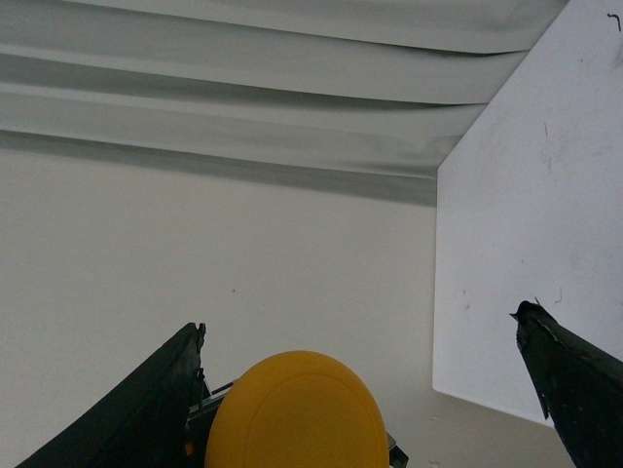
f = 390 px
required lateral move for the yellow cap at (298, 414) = left
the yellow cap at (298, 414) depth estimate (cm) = 8
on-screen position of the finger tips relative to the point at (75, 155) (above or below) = below
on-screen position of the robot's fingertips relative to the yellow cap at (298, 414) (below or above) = above
